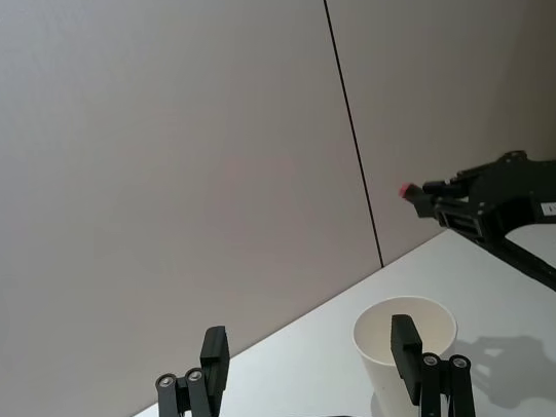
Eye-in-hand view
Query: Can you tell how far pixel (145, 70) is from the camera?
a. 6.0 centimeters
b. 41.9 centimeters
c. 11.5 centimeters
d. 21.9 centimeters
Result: b. 41.9 centimeters
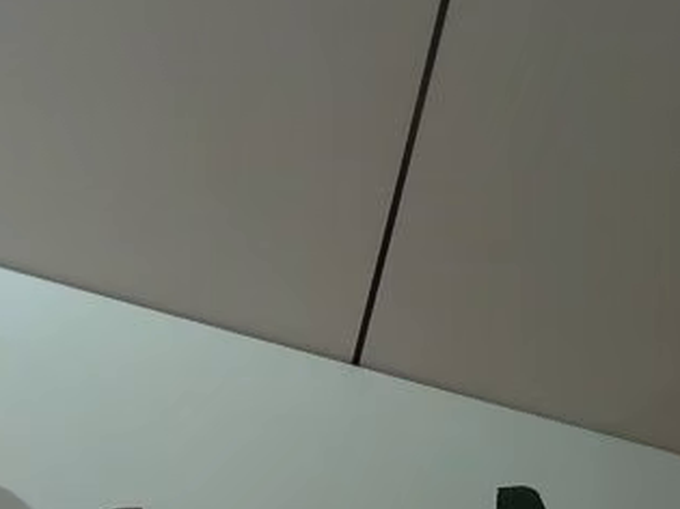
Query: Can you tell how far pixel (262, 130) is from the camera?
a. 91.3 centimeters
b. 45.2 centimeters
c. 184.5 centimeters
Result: b. 45.2 centimeters
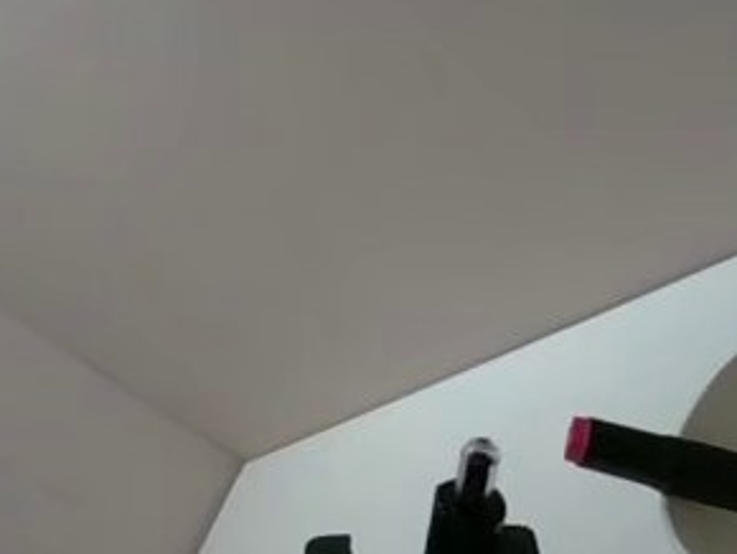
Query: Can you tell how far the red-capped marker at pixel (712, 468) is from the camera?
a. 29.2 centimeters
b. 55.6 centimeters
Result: a. 29.2 centimeters
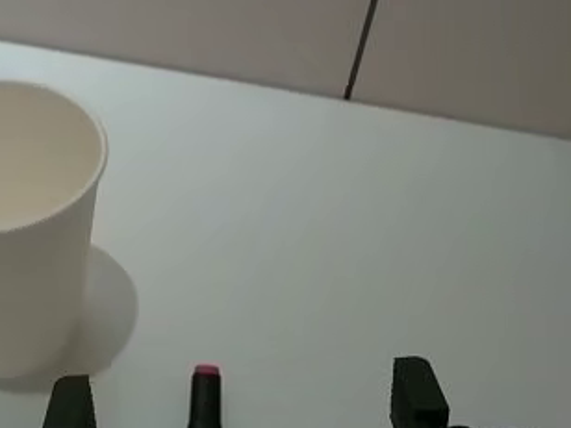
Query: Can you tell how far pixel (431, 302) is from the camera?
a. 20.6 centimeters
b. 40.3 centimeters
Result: b. 40.3 centimeters
